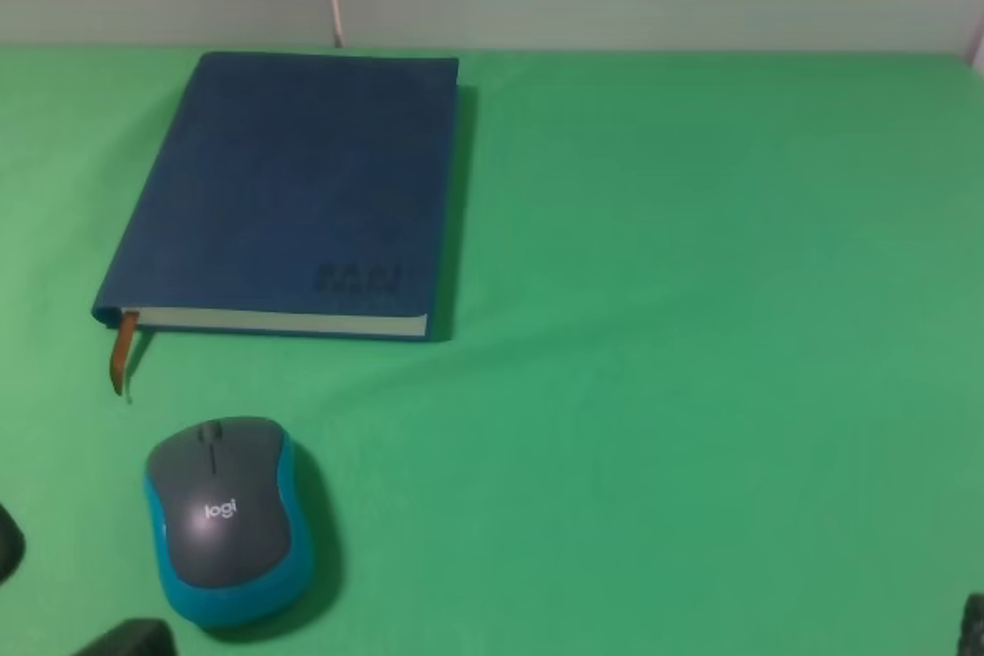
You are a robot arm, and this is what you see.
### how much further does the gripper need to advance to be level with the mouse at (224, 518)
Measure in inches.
9.1 inches

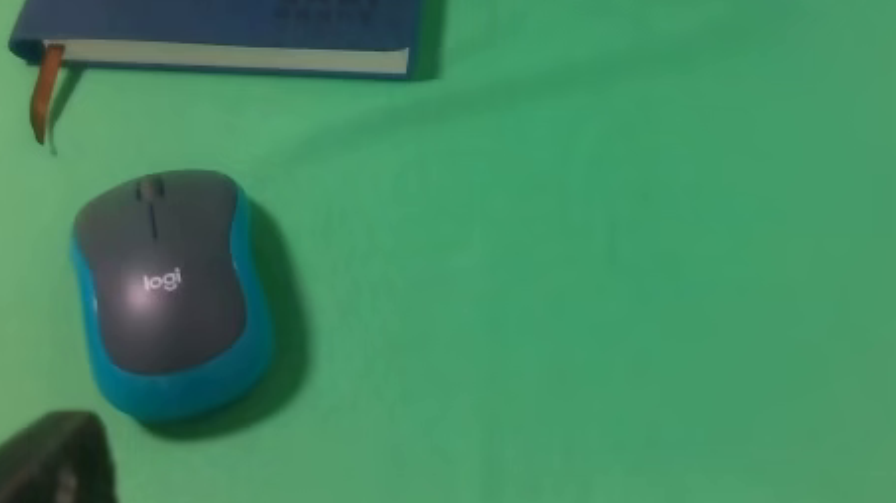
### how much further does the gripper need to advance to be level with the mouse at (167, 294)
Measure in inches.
9.1 inches

